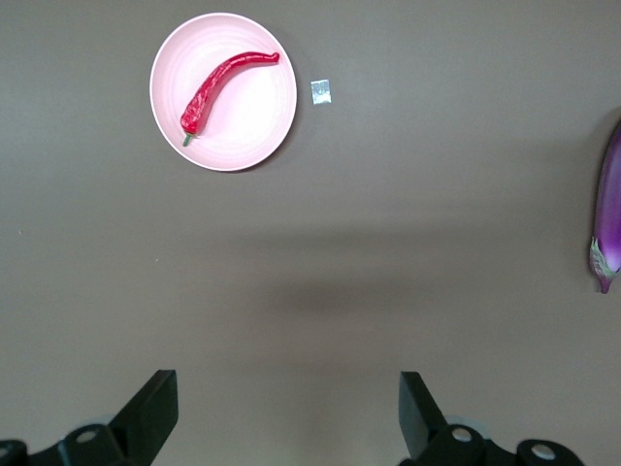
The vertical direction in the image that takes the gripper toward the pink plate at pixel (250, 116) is up.
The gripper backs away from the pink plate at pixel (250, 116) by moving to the right.
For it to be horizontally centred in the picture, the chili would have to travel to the right.
